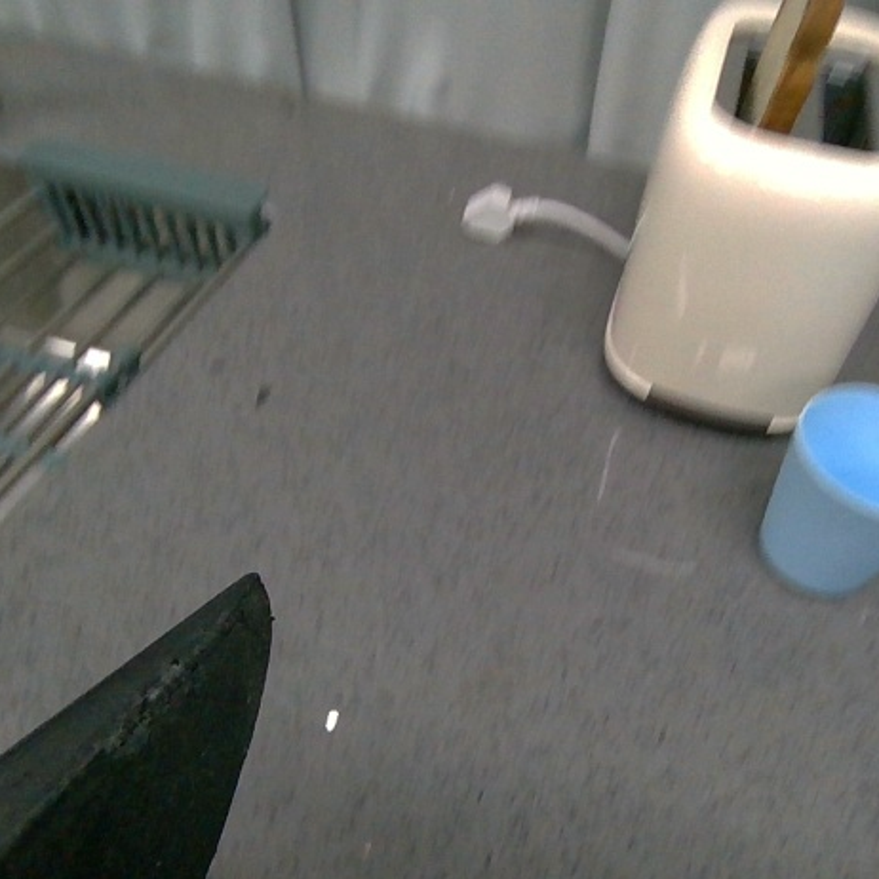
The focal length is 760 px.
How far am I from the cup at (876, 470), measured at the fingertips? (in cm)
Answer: 33.2
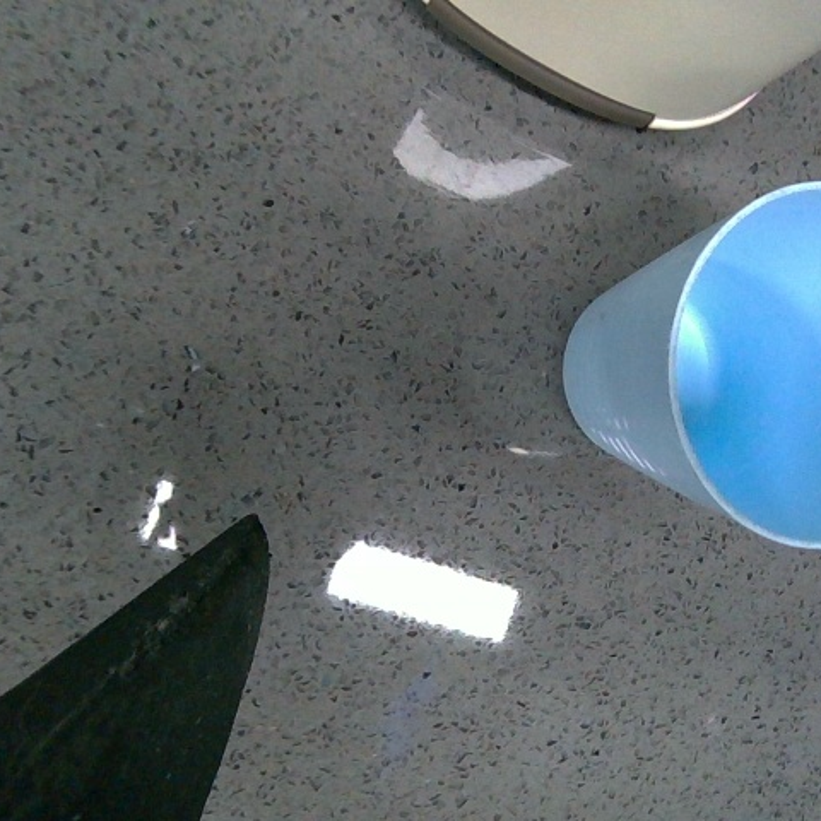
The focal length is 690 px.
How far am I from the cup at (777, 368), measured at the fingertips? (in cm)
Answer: 12.8
